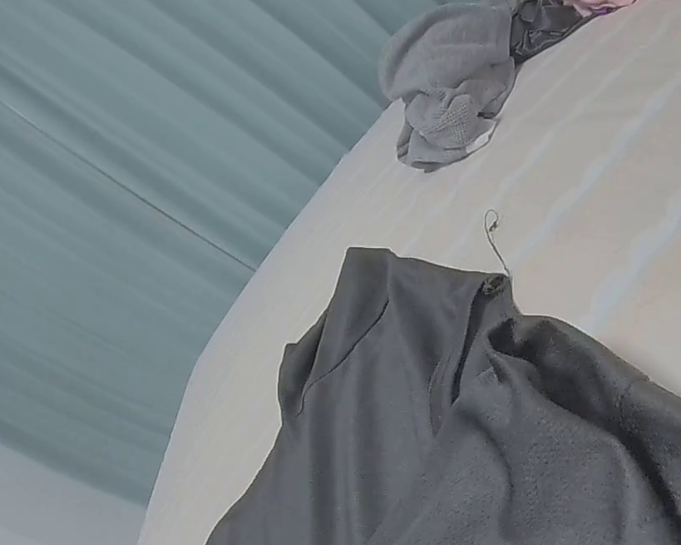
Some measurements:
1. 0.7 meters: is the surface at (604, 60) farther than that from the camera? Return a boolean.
False
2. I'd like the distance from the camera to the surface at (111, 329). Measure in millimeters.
1922 millimeters
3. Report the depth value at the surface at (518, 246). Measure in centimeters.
24 centimeters
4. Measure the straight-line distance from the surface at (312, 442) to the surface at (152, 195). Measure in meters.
1.64 meters
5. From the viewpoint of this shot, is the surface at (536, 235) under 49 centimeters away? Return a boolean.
True
